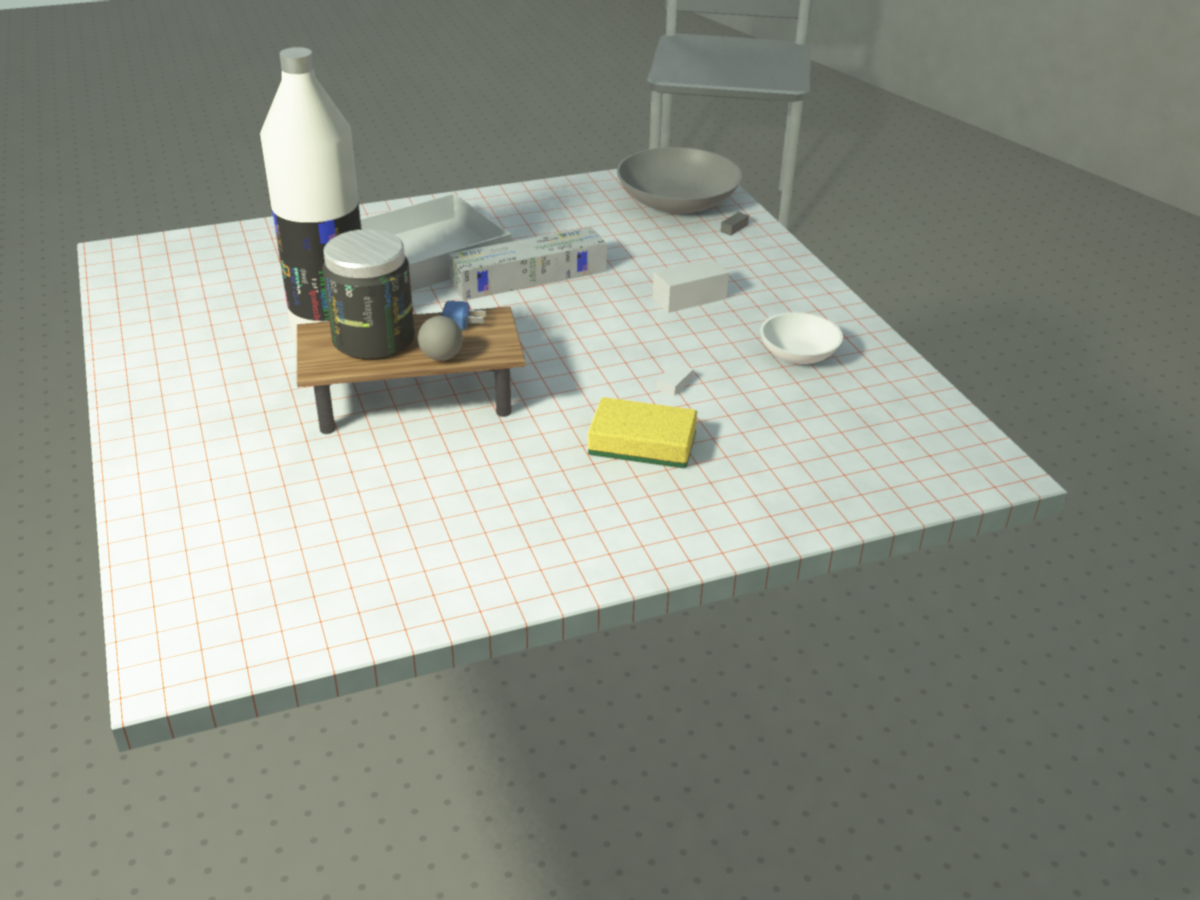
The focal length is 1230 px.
* **depth of point column 265, row 461:** 1.17 m
* **the box at column 527, row 263 vs point column 862, row 265 nearer camera:** The box at column 527, row 263
* **lens-to-point column 827, row 326 distance:** 1.35 m
